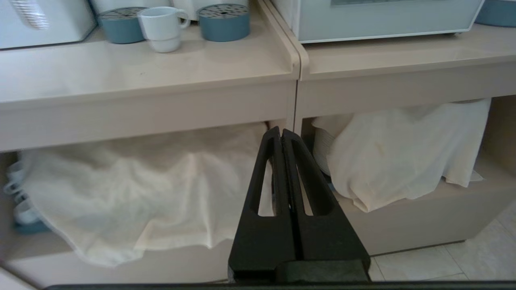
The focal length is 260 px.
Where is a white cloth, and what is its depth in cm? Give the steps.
Location: (400, 147)
Edge pixels: (328, 166), (478, 148)
Size in pixels = √((478 - 328)² + (166 - 148)²) = 151 px
Actual size ≈ 48.0 cm
Distance = focal length · actual size / size in pixels = 260 · 48.0 / 151 = 82.6 cm
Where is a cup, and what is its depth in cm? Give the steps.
Location: (160, 20)
Edge pixels: (143, 32), (188, 25)
Size in pixels = √((188 - 143)² + (32 - 25)²) = 46 px
Actual size ≈ 9.7 cm
Distance = focal length · actual size / size in pixels = 260 · 9.7 / 46 = 54.8 cm
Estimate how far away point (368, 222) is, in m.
0.896
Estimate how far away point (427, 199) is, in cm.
86.5
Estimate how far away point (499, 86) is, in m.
0.576
